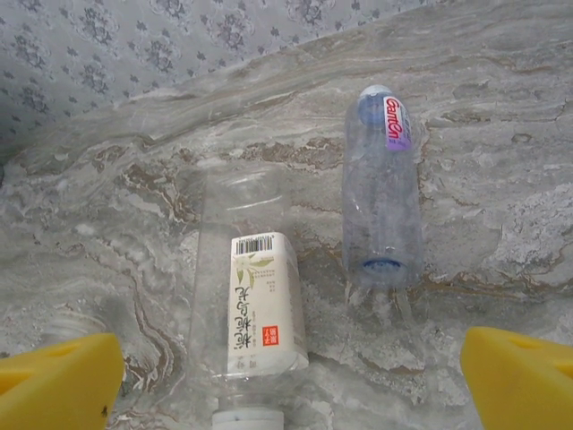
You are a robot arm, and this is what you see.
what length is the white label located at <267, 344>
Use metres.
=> 0.088 metres
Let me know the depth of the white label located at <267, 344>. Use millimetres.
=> 198 millimetres
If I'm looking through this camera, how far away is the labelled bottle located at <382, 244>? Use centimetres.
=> 20.9 centimetres
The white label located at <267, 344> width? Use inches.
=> 1.9 inches
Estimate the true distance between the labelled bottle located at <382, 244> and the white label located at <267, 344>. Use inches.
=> 3.5 inches
